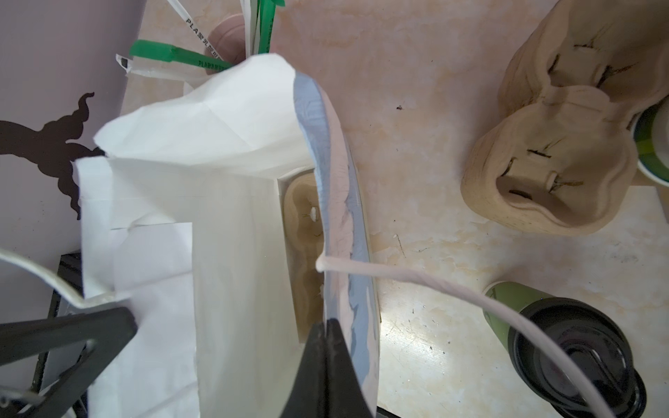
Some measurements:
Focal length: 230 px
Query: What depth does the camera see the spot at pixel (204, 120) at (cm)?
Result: 12.4 cm.
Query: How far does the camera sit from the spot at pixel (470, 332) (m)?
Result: 0.324 m.
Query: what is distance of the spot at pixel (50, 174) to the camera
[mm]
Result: 455 mm.
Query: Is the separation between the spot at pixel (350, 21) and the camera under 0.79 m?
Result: Yes.
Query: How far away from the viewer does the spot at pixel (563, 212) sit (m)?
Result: 0.223 m.
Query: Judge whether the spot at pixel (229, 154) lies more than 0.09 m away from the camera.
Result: Yes.
